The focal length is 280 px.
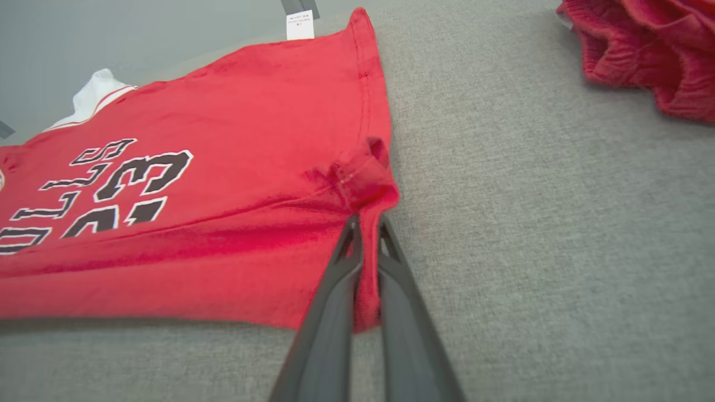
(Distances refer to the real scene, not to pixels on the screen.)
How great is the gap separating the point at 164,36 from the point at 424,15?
2.207 feet

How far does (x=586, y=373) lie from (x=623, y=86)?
152mm

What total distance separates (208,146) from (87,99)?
245mm

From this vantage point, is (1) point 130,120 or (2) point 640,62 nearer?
(2) point 640,62

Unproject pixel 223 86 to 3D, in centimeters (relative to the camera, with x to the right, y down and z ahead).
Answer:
(-11.9, -10.1, 24.6)

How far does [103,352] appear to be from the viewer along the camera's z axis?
0.463 ft

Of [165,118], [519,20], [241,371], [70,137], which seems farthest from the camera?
[70,137]

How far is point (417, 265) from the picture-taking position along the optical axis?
12.5 centimetres

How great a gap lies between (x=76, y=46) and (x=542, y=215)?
1.002 m

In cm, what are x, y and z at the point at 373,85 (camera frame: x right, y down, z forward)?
(1.2, -7.9, 19.1)

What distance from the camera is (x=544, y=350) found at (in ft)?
0.327

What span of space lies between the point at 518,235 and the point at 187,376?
164 mm

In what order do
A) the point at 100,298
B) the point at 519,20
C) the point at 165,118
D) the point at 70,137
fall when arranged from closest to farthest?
the point at 100,298 → the point at 519,20 → the point at 165,118 → the point at 70,137

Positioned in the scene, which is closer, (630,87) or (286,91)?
(630,87)

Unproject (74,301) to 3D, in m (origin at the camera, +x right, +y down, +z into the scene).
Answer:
(-0.153, 0.055, 0.143)

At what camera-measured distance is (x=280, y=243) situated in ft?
0.457

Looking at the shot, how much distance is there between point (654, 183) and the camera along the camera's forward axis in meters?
0.119

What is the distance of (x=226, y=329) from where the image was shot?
5.13 inches

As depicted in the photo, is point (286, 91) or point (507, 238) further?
point (286, 91)

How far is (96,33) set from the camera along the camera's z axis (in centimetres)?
61.9

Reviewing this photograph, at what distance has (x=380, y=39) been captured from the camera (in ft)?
0.804

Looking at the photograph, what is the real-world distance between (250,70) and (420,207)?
209mm

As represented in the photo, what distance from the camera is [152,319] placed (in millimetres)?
142
